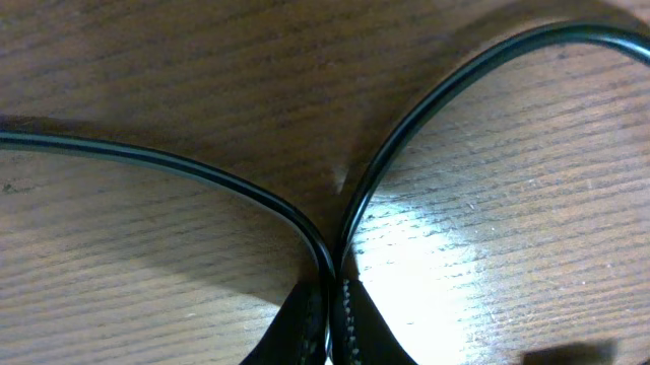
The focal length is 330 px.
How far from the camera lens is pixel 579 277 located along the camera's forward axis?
9.6 cm

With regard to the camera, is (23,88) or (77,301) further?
(77,301)

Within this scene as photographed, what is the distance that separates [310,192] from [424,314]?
5.3 cm

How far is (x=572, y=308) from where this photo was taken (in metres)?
0.101

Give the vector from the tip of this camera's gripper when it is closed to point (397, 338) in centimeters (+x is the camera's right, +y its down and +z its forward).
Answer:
(2.3, 1.5, 0.7)

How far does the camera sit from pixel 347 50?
0.069 meters

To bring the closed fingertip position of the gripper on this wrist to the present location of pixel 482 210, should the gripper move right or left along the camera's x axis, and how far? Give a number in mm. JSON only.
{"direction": "right", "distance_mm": 42}

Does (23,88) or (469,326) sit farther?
(469,326)

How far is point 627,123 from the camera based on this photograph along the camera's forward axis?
0.078 m

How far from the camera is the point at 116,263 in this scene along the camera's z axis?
3.42 inches

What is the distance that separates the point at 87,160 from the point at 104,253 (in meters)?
0.026

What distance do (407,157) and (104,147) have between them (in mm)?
69

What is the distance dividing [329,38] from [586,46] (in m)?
0.056

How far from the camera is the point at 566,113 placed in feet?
0.250

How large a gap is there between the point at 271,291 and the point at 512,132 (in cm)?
7.5

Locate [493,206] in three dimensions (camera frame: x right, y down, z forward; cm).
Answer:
(4.3, 0.6, 8.5)

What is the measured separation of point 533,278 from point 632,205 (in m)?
0.032

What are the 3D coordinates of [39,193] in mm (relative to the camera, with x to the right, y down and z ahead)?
(-69, 2, 78)

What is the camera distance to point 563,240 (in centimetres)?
9.1

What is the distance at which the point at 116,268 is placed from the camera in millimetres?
87

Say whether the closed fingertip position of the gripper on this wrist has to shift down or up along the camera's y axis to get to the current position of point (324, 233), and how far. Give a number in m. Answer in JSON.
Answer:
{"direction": "up", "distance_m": 0.021}

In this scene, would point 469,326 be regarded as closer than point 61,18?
No

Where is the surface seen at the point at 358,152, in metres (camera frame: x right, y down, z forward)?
(0.007, -0.007, 0.078)

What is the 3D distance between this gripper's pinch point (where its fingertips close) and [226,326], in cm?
3.0

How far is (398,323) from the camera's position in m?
0.100
